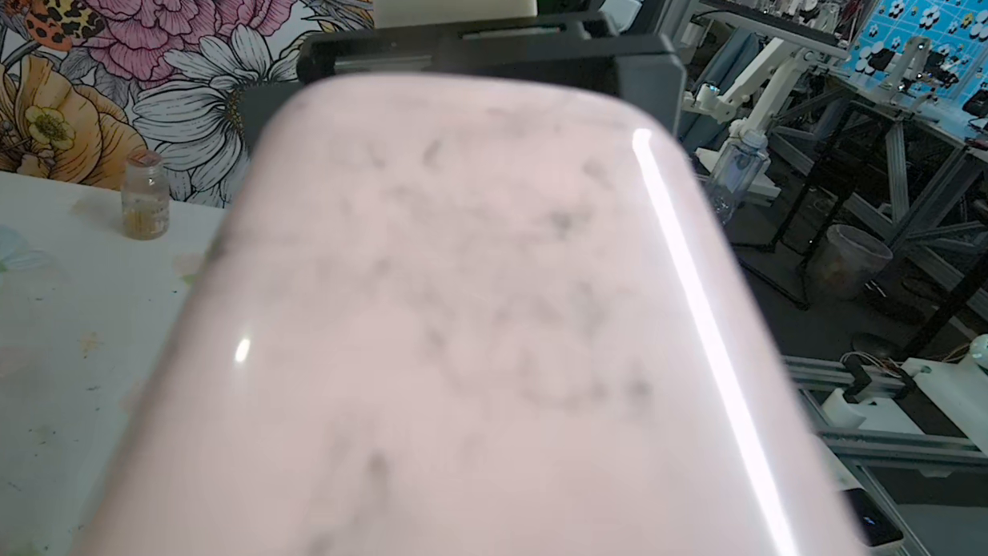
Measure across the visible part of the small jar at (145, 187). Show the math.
Real size ≈ 10.5 cm
Edge pixels: (145, 150), (145, 239)
Size in the image = 239 - 150 = 89 px
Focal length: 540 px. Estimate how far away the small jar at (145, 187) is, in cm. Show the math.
Depth = focal length × real size / size in the image = 540 × 10.5 / 89 = 63.7 cm
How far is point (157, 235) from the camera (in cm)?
67.7
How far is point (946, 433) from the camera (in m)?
0.771
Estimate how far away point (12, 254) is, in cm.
59.9
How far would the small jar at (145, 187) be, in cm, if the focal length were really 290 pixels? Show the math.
Depth = focal length × real size / size in the image = 290 × 10.5 / 89 = 34.2 cm
